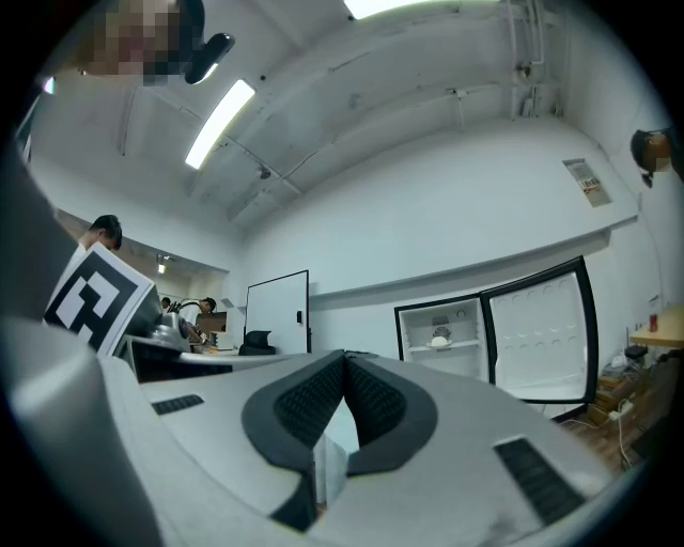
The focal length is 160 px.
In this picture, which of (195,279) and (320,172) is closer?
(320,172)

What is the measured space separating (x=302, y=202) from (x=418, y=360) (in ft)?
7.677

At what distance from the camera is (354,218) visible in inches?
64.91

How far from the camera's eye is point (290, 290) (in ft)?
5.471

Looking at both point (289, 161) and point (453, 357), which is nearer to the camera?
point (453, 357)

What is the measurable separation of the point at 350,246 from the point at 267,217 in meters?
2.016

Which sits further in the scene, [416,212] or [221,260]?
[221,260]

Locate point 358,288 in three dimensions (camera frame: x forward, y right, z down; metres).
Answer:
(1.473, 0.144, 0.157)

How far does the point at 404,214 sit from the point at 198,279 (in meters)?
4.766

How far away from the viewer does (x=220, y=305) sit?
2829 millimetres

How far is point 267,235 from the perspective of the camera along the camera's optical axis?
255.4 cm

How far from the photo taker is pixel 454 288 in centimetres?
111.1

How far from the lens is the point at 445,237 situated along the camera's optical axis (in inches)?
44.52

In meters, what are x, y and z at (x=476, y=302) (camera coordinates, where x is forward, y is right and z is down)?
(0.582, 0.580, 0.135)

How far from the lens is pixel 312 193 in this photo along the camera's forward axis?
217.8 cm

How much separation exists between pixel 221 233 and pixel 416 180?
3.340 metres

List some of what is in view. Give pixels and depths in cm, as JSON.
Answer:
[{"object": "plate", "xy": [440, 343], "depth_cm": 65.2}]

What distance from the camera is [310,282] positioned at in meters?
1.746
